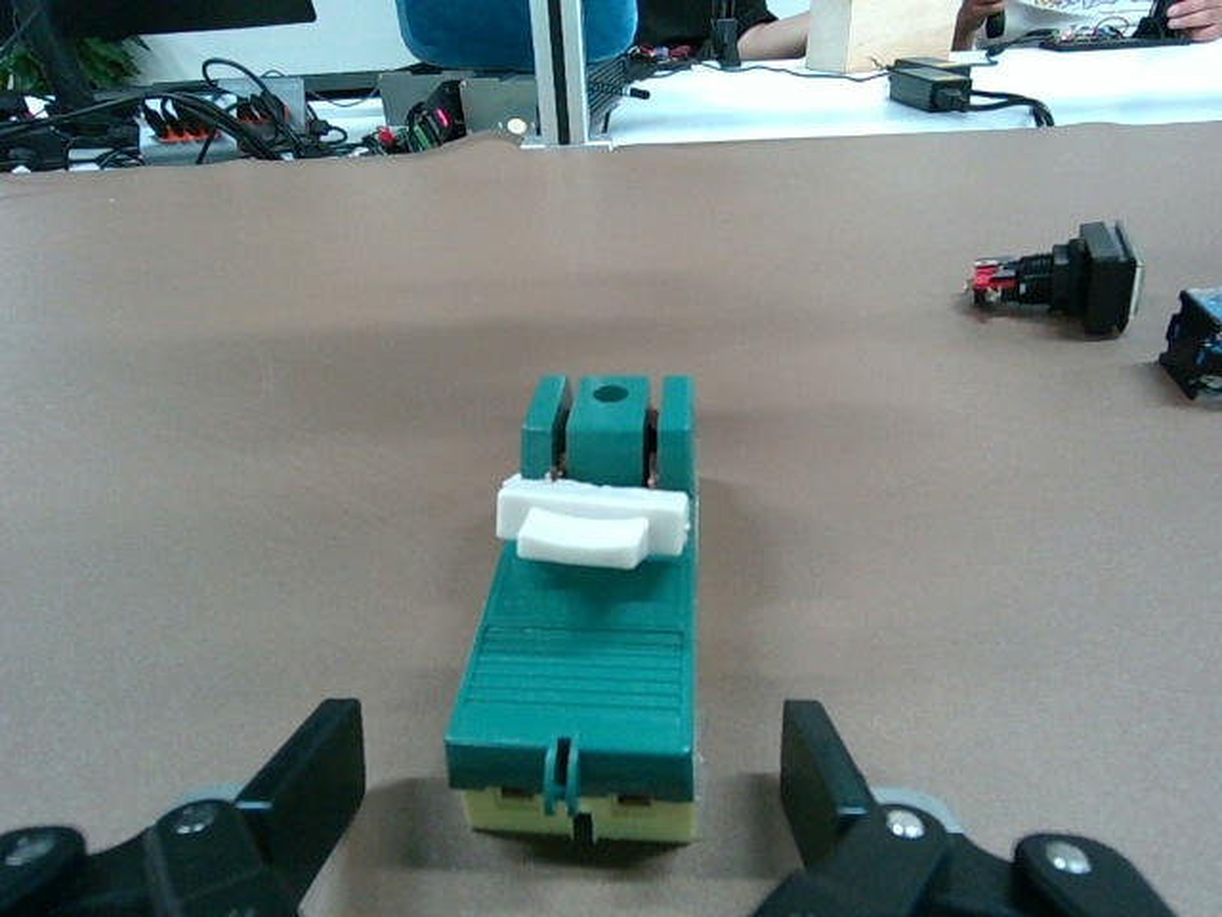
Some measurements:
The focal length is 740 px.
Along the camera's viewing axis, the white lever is 154 mm out.
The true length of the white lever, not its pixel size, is 41 mm.
